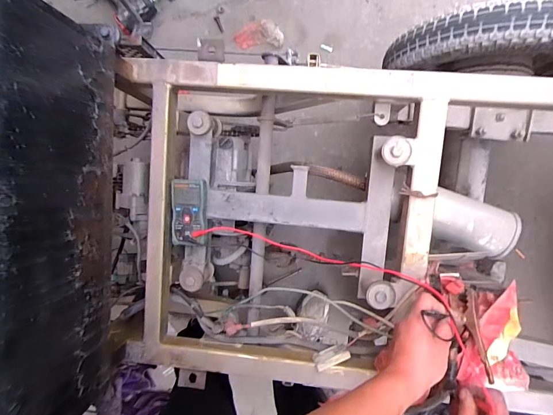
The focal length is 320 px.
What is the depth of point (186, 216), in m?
0.566
